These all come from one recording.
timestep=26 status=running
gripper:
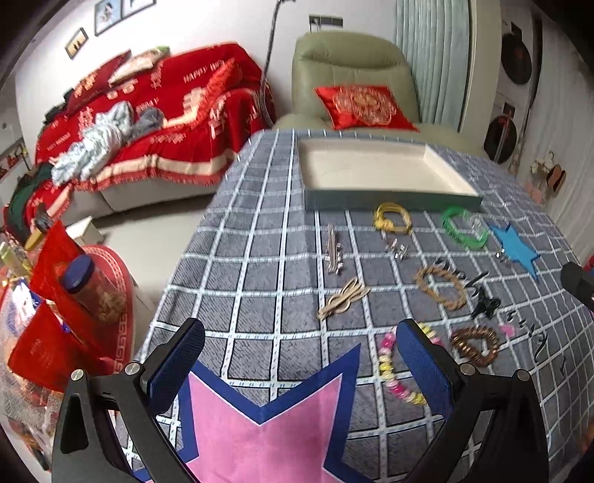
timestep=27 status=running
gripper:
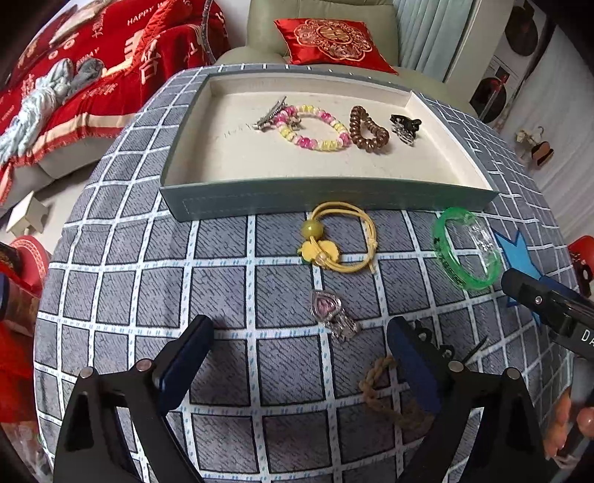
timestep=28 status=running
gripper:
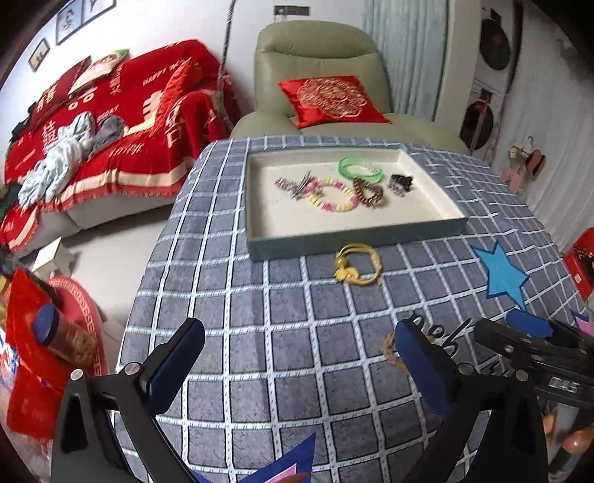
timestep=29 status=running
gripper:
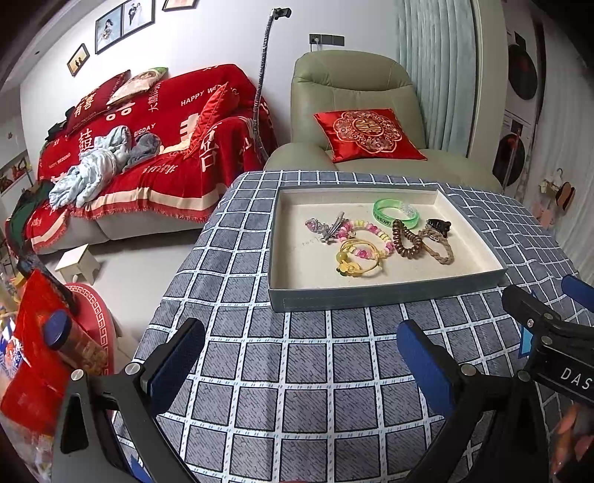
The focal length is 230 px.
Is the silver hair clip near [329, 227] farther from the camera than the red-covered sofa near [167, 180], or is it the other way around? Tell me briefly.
I think the red-covered sofa.
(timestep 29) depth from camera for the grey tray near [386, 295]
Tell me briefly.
I'd say 20.5 cm.
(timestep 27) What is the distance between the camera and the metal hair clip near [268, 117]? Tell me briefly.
It's 19.1 cm away.
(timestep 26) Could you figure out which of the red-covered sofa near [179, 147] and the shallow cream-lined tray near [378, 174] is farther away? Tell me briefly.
It would be the red-covered sofa.
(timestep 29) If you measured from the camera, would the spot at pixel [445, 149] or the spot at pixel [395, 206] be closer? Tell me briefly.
The spot at pixel [395, 206] is closer.
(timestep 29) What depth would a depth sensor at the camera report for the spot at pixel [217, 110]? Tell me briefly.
Close to 83.3 cm.
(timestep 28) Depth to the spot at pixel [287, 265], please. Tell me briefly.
It's roughly 23.9 cm from the lens.
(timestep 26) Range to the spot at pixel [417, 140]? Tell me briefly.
Somewhere near 76.7 cm.
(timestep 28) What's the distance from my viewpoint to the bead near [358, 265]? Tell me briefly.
It's 23.9 cm away.
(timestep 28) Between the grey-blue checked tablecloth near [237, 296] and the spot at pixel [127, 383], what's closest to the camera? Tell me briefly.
The closer one is the spot at pixel [127, 383].
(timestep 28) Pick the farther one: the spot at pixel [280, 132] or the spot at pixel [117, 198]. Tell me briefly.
It's the spot at pixel [117, 198].
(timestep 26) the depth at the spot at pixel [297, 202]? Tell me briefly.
Approximately 30.5 cm.
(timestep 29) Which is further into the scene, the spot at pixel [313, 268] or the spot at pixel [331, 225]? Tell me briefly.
Probably the spot at pixel [331, 225].
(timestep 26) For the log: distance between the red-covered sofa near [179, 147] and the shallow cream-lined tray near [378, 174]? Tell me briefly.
Close to 92.1 cm.
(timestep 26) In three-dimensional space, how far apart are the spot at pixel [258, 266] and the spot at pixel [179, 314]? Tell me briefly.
9.3 cm or so.
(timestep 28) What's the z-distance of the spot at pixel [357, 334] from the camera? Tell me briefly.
Estimated at 18.9 cm.
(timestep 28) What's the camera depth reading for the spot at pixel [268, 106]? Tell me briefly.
Approximately 98.9 cm.
